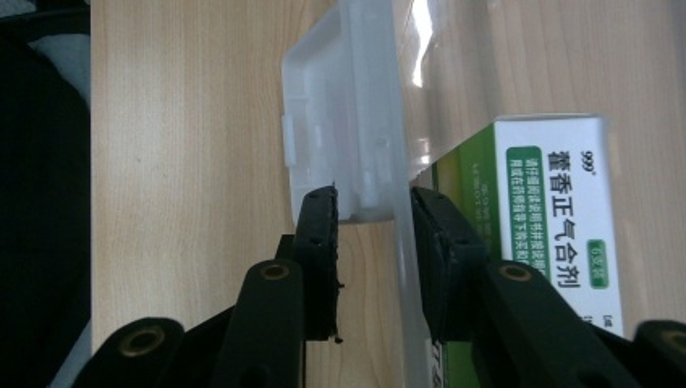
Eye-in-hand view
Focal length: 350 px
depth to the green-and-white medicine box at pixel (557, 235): 8.5 cm
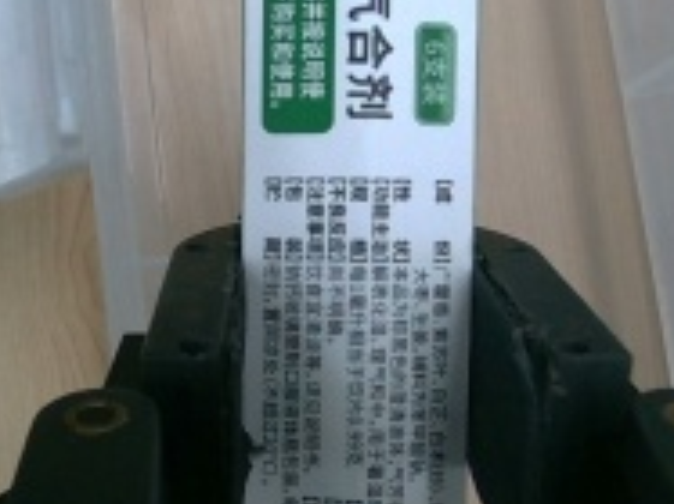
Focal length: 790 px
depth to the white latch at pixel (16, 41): 20.1 cm
